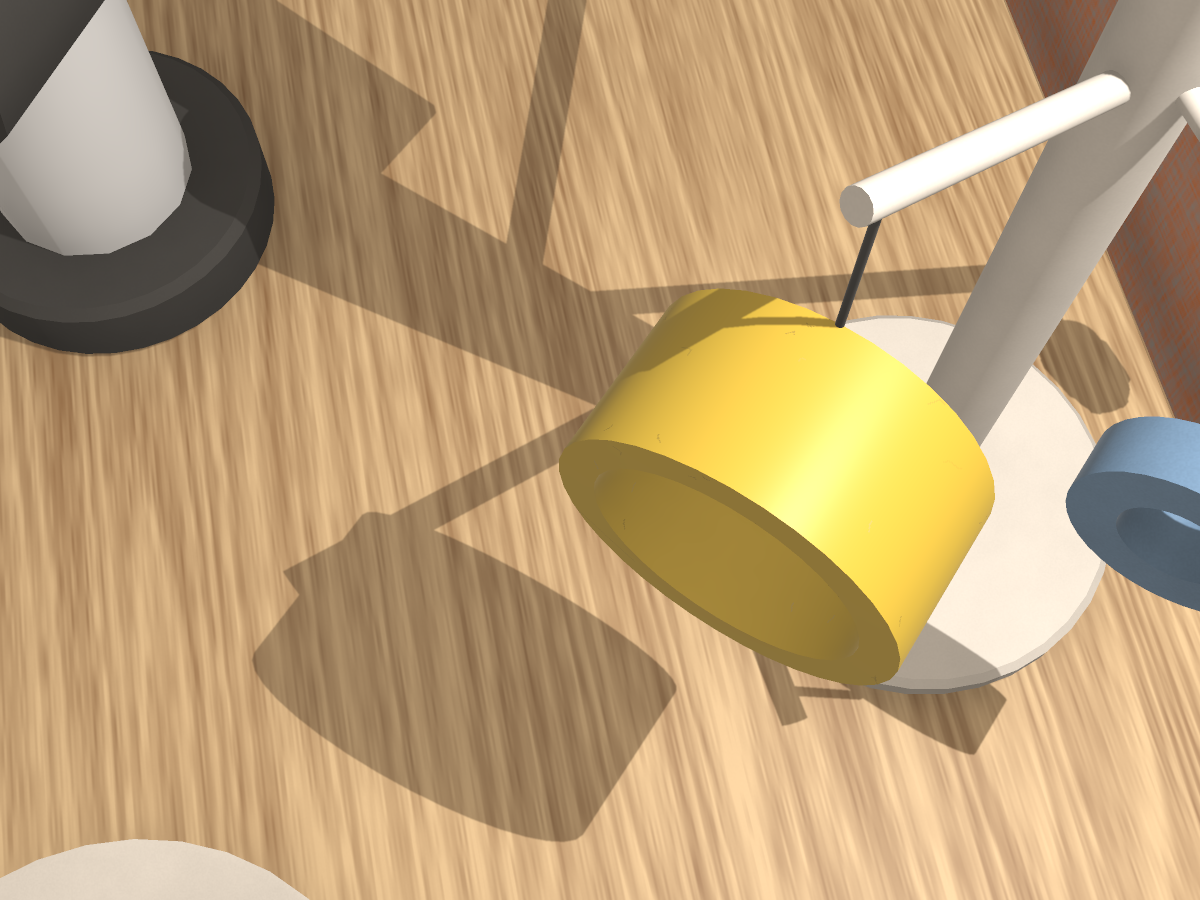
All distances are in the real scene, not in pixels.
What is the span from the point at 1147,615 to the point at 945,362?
0.170 metres

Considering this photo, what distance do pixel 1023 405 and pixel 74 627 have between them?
1.262 feet

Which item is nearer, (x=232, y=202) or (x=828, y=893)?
(x=828, y=893)

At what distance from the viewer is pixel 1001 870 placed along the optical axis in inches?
20.16

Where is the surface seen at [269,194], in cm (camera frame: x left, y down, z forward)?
(14.2, -11.0, 60.8)

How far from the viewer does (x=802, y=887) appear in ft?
1.670

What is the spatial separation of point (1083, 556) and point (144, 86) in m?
0.399

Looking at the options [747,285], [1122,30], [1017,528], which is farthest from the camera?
[747,285]

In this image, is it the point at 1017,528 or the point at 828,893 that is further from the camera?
the point at 1017,528

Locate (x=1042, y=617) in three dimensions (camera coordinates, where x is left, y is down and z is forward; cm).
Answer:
(-16.8, 6.4, 53.6)

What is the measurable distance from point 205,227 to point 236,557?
13.6 centimetres

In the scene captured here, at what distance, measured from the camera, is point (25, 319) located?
1.862 ft

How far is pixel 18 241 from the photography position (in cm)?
57.3

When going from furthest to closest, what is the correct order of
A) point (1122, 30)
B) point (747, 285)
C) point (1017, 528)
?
1. point (747, 285)
2. point (1017, 528)
3. point (1122, 30)

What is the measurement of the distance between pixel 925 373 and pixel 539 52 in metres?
0.236

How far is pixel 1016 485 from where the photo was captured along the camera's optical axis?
1.828 ft

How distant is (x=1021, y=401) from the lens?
1.876 feet

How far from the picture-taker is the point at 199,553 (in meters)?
0.557

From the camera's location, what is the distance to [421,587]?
0.553 m

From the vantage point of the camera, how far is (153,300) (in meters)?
0.565

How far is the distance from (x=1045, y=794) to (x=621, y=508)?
245 mm

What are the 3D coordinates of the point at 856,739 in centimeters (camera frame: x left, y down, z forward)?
(-9.6, 10.9, 53.0)
